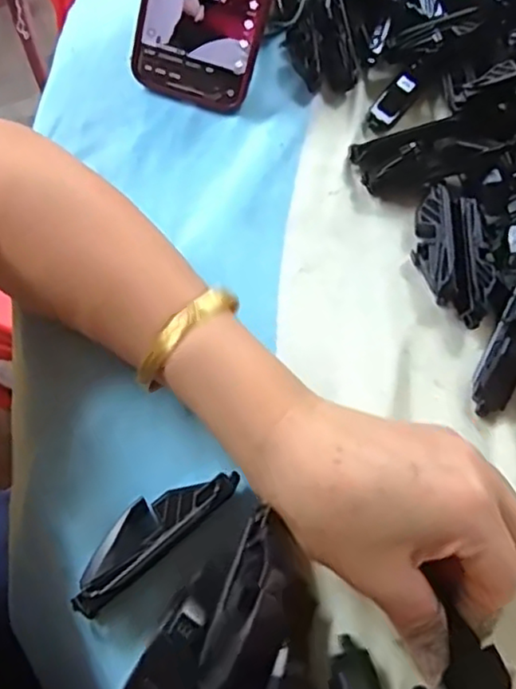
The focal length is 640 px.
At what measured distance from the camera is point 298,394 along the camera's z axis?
0.266 metres

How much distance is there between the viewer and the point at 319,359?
0.326 metres

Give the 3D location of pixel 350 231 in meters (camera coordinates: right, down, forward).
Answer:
(0.053, -0.065, 0.365)

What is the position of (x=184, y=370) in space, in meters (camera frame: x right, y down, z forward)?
(-0.031, 0.010, 0.268)

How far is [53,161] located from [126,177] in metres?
0.078

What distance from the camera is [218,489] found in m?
0.287

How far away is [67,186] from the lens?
281 mm

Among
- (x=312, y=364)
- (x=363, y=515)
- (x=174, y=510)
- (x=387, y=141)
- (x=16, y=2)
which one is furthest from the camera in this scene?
(x=16, y=2)

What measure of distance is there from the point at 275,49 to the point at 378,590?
0.337 metres

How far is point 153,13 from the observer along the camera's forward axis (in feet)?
1.192

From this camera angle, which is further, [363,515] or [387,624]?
[387,624]

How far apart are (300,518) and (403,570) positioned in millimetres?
44

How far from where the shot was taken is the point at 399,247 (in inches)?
14.31

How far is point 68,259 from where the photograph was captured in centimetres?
27.3

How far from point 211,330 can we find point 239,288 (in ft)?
0.253

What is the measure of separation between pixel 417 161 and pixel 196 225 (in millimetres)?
133

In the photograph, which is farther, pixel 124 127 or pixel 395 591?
pixel 124 127

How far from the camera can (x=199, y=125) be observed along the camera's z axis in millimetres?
388

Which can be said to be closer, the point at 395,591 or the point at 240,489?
the point at 395,591

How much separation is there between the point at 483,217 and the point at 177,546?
0.795 feet

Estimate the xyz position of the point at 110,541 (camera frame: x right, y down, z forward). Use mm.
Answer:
(-61, 79, 276)

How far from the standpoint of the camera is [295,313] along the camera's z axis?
0.338m

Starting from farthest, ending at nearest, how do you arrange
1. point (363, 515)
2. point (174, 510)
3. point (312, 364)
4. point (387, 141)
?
point (387, 141) → point (312, 364) → point (174, 510) → point (363, 515)
